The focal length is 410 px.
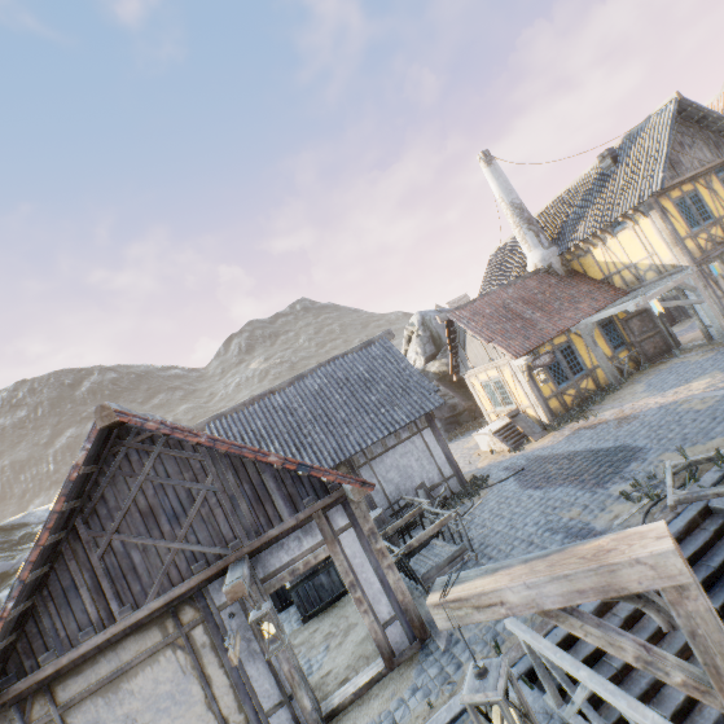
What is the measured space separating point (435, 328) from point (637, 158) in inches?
507

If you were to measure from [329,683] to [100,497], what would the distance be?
17.4ft

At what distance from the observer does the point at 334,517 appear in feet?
25.1

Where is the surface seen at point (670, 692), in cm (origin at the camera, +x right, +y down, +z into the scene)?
(392, 417, 530)

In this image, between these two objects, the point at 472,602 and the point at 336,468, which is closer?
the point at 472,602

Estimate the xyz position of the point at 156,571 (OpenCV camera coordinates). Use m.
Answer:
(-3.15, 3.21, 6.66)

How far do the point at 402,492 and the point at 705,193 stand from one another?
1626cm

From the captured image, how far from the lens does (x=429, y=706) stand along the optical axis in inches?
243

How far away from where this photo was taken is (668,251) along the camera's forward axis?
14799 millimetres

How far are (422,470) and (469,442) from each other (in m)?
7.06

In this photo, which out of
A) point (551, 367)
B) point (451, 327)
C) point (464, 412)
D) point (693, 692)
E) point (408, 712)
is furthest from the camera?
point (464, 412)

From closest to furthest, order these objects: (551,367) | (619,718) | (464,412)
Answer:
(619,718), (551,367), (464,412)

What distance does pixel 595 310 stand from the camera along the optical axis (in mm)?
16438

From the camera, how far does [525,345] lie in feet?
51.0

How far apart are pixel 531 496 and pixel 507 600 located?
9.29m

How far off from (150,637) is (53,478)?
88705mm

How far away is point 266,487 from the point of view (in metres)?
7.23

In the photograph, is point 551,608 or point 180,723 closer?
point 551,608

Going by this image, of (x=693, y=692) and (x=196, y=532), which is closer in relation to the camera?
(x=693, y=692)

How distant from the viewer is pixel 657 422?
11061 mm

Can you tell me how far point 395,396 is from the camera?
13644 millimetres

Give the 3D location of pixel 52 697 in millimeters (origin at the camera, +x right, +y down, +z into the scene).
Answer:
(-4388, 4759, 6312)

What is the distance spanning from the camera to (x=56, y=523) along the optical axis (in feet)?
19.8
